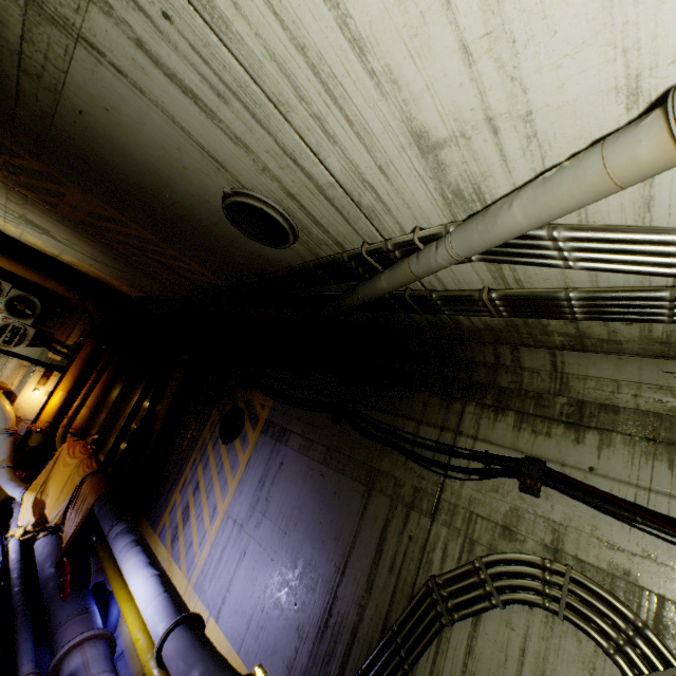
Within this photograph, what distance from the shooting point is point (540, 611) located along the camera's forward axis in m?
3.24

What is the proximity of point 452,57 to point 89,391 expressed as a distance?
12.5 meters

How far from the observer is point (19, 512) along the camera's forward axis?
29.6 feet

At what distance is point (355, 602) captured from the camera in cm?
432

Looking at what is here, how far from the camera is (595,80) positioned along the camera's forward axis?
144 cm

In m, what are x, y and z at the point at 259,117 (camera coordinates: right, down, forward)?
(-0.54, -1.50, 2.30)

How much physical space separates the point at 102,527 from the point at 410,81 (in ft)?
28.7

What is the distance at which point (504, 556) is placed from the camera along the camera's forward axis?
353 cm

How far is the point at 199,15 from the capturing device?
181 cm

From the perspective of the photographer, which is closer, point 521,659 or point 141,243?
point 521,659

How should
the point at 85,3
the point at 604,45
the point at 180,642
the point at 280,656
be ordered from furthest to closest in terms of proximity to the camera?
1. the point at 280,656
2. the point at 180,642
3. the point at 85,3
4. the point at 604,45

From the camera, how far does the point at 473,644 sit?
343cm

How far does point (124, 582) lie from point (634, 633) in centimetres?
709

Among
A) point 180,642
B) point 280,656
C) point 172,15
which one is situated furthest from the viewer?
point 280,656

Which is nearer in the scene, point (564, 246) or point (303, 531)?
point (564, 246)

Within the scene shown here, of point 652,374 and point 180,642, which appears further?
point 180,642

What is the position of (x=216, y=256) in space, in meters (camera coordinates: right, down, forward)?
(-1.82, -1.22, 5.05)

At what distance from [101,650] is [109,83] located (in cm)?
808

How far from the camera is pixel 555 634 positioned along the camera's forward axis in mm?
3117

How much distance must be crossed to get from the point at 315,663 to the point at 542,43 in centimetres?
619

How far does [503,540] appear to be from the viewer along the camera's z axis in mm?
3662

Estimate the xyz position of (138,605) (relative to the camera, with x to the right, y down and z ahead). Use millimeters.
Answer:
(-2971, 3995, 5043)

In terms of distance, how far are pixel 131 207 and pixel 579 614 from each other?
6681 millimetres
